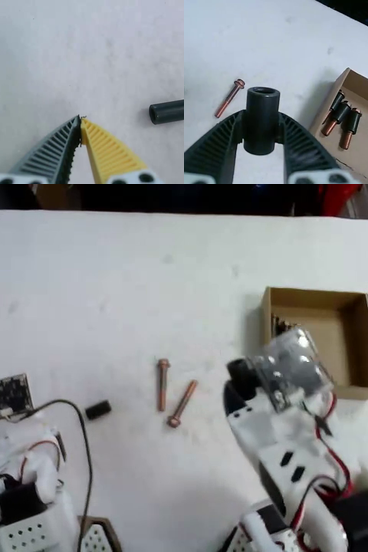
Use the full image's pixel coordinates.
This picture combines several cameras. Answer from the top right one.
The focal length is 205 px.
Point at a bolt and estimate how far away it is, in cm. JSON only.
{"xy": [227, 102], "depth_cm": 33.5}
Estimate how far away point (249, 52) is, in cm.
39.5
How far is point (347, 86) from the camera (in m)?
0.384
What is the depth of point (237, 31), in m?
0.414
